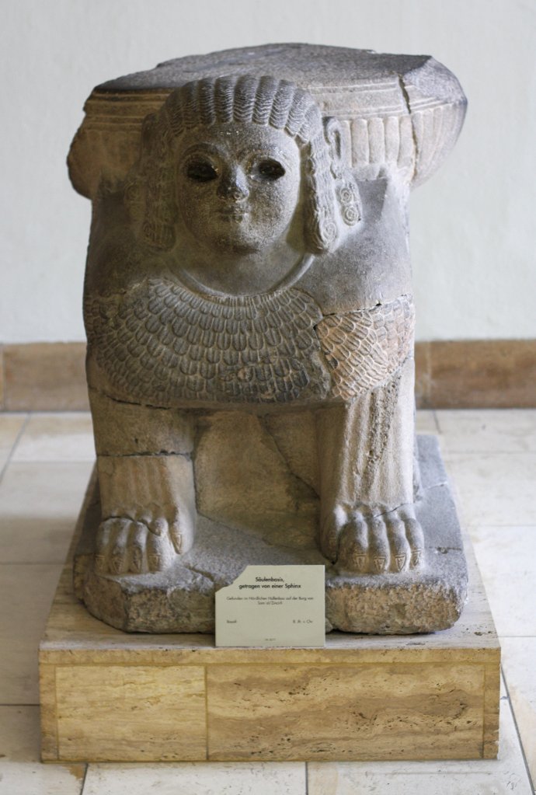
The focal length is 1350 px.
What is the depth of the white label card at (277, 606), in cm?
259.2
